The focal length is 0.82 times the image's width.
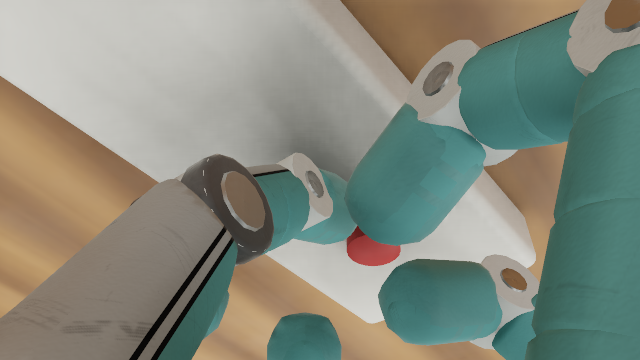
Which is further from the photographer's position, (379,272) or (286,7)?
(379,272)

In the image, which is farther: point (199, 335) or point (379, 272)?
point (379, 272)

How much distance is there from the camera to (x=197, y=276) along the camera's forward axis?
66 mm

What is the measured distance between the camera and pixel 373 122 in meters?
0.127

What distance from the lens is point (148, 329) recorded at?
0.181 ft

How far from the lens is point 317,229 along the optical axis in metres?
0.122

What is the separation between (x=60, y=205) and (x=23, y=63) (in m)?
0.082

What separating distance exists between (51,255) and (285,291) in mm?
94

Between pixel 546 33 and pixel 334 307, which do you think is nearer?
pixel 546 33

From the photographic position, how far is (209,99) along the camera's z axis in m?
0.124

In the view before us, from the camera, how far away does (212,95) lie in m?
0.123

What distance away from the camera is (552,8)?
0.128 meters

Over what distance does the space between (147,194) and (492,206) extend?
4.18 inches

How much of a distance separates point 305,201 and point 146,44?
4.8cm

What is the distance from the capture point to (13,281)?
22.5cm

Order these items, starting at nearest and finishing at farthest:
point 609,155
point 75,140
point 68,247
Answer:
point 609,155 < point 75,140 < point 68,247

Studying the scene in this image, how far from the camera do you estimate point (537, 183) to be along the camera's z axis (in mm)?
172

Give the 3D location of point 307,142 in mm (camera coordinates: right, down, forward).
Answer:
(-3, -9, 133)

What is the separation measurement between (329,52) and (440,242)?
0.244ft

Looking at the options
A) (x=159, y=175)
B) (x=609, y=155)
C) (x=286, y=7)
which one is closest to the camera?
(x=609, y=155)

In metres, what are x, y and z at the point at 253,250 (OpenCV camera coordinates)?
(-0.010, 0.011, 0.082)

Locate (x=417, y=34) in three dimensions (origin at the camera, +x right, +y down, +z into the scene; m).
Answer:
(0.025, -0.037, 0.134)

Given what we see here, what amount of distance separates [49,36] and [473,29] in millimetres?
98
